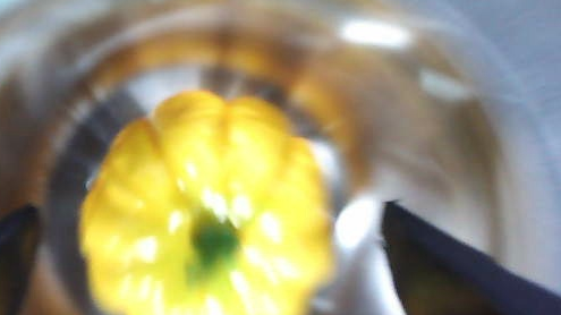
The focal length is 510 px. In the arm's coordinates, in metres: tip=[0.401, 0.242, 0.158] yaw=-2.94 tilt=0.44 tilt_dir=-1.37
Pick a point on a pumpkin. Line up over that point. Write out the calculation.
Pumpkin: pixel (210, 264)
Where the gripper would land: (212, 211)
Gap right in the picture: about 0.000 m
Gap up in the picture: about -0.015 m
Picture right, in the arm's axes = (cos(yaw), sin(yaw)) = (cos(-2.94), sin(-2.94)) = (-0.980, -0.200)
Picture up, in the arm's axes = (-sin(yaw), cos(yaw)) = (0.200, -0.980)
Move = gap right * picture right + gap up * picture up = 0.000 * (-0.980, -0.200) + (-0.015) * (0.200, -0.980) = (-0.003, 0.015) m
New position = tip + move = (0.401, 0.242) + (-0.003, 0.015) = (0.398, 0.257) m
Length of the move = sqrt((-0.003)^2 + 0.015^2) = 0.015 m
Lined up before the move (within 0.02 m)? 0.015 < 0.02, so yes
